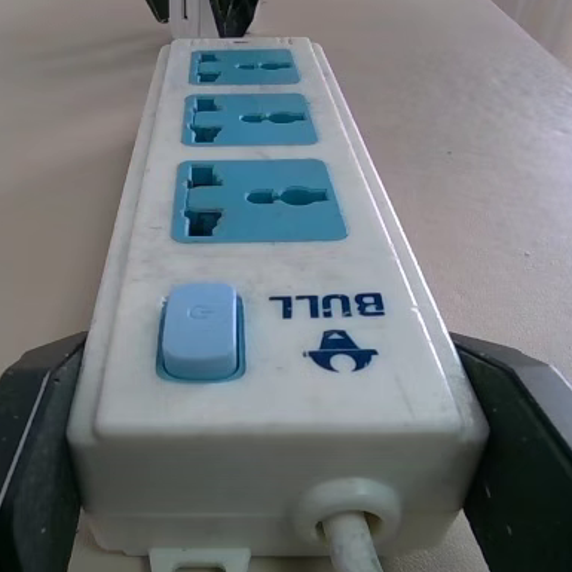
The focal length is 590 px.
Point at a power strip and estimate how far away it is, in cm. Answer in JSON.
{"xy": [274, 385], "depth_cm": 8.1}
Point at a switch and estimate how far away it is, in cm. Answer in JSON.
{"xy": [201, 323], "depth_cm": 8.7}
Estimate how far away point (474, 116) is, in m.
0.229
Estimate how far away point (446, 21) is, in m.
0.322
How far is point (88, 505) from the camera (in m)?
0.086
